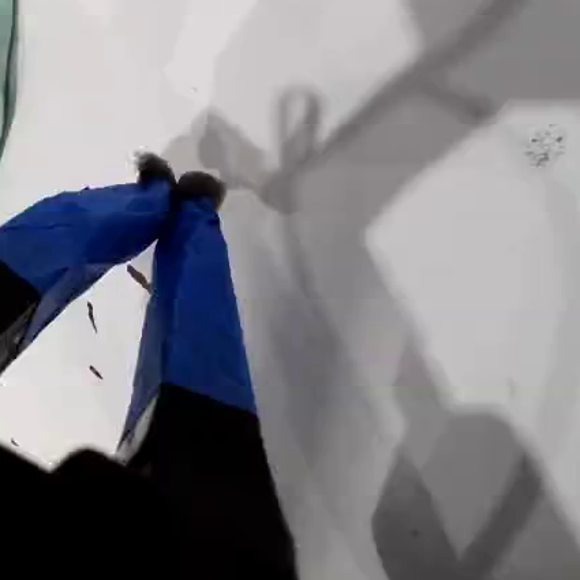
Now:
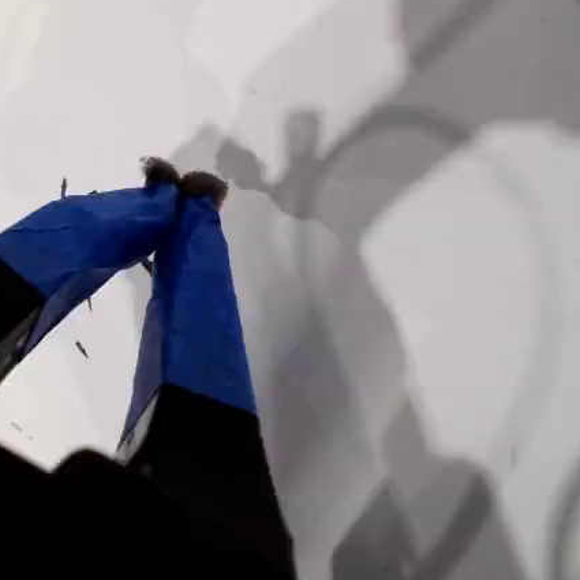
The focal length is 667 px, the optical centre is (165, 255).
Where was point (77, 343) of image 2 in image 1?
[90, 367]
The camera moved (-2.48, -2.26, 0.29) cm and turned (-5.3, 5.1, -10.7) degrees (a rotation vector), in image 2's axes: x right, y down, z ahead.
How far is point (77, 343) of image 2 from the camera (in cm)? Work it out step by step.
Same point in image 1: (90, 367)
Lens distortion: small
With the camera's turn undone = (90, 367) rotated by (5.3, -5.1, 10.7) degrees = (17, 284)
Parallax in x = 17 - 77 = -60 px
Pixels from centre = 17 - 165 = -148 px
Depth = (focal length * move right - pixels from centre * move ahead) / parallax = (667 * (-2.48) - (-148) * 0.29) / (-60) = (-1654.16 - (-42.92)) / (-60) = -1611.24 / (-60) = 26.9 cm
